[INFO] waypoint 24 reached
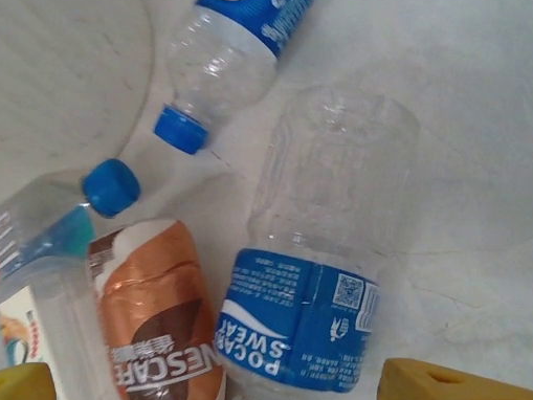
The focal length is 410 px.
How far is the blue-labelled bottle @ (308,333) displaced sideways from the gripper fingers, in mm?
Approximately 35 mm right.

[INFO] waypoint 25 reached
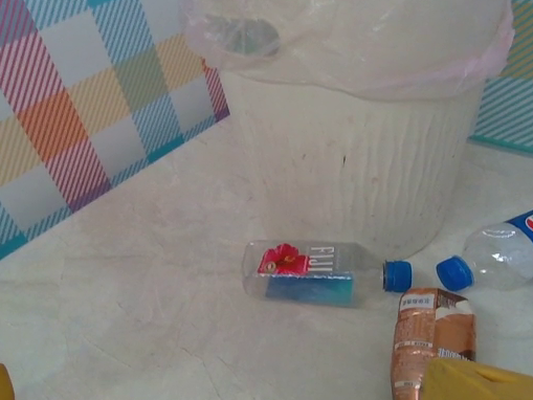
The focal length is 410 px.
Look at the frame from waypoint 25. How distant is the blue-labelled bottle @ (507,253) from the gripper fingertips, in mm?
386 mm.

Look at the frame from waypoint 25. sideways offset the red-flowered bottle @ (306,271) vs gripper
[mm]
It comes to 92 mm right.

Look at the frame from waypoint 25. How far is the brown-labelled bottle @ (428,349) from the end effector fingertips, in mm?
It measures 273 mm.

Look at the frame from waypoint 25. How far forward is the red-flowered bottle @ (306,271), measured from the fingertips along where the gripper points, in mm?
Around 269 mm forward.

